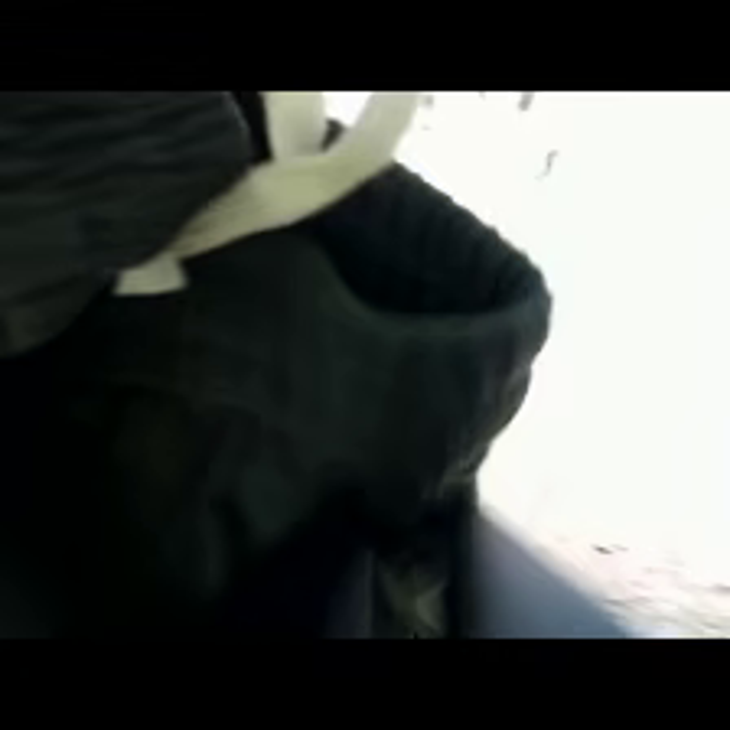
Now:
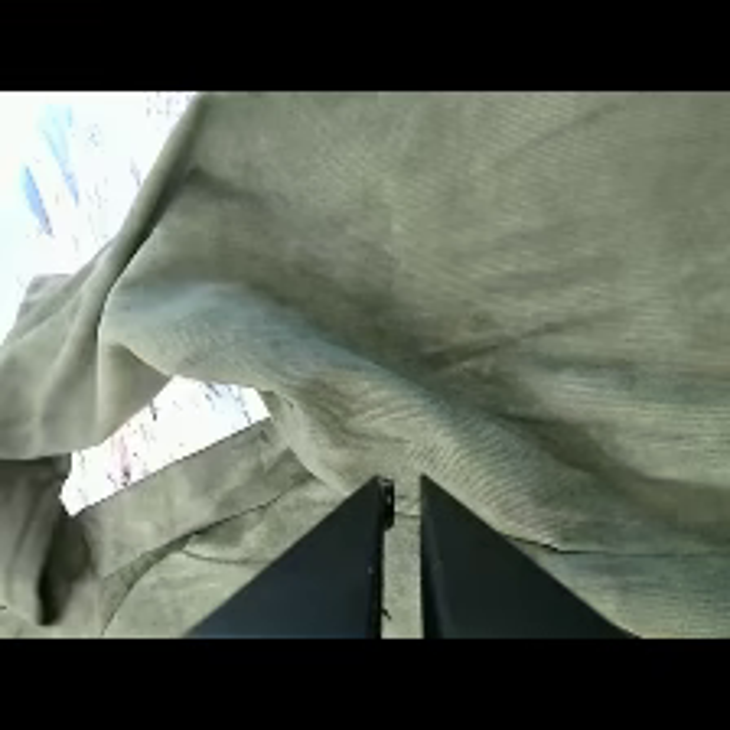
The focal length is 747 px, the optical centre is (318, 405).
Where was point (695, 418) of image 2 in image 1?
out of view
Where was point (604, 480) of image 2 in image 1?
out of view
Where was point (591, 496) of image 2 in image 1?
out of view
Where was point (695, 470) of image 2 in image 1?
out of view
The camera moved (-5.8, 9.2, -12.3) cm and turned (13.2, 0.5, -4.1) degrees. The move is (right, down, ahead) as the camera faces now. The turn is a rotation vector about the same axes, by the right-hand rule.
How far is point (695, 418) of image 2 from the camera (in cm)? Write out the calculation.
Match in image 1: out of view, so can't triangulate
Depth ≈ 23.8 cm
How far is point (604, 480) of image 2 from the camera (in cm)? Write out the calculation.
Match in image 1: out of view, so can't triangulate
Depth ≈ 26.4 cm
